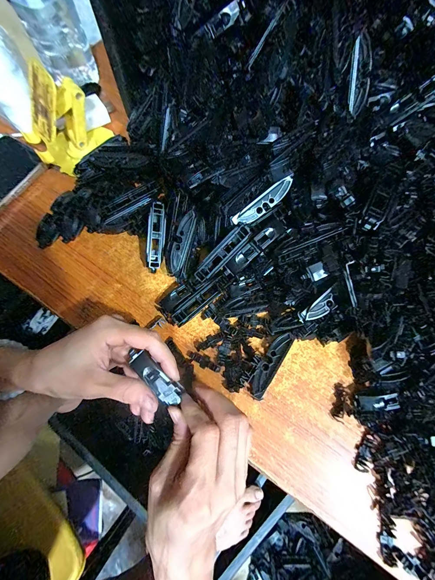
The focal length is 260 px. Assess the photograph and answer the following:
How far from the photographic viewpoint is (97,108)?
0.36 m

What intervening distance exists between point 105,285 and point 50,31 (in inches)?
13.22

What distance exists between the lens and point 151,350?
21.2cm

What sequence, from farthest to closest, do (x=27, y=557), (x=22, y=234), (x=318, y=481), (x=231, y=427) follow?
(x=27, y=557) > (x=22, y=234) > (x=318, y=481) > (x=231, y=427)

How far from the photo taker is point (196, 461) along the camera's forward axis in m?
0.17

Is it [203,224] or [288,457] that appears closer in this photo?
[288,457]

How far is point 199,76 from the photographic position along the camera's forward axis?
29.4cm

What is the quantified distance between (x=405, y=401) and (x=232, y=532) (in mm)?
404

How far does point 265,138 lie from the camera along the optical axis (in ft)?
0.95

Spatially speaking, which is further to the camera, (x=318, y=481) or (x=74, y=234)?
(x=74, y=234)

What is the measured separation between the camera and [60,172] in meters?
0.35

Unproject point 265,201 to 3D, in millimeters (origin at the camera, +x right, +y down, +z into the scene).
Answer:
(51, -95, 278)

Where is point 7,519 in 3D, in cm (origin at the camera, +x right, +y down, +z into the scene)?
(-32.1, 35.0, 39.6)

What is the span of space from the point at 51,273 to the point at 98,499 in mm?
448

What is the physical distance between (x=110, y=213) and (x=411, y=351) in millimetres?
354

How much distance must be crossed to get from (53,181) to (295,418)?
421mm

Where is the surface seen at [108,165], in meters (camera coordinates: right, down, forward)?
(-0.135, -0.154, 0.321)

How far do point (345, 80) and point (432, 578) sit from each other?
1.570 ft

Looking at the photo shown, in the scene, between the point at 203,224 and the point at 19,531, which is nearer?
the point at 203,224

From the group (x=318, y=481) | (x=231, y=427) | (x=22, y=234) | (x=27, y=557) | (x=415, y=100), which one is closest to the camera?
(x=231, y=427)

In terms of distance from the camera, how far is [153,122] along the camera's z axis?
0.32 metres

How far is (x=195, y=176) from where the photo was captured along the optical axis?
297 millimetres

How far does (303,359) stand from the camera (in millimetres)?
283
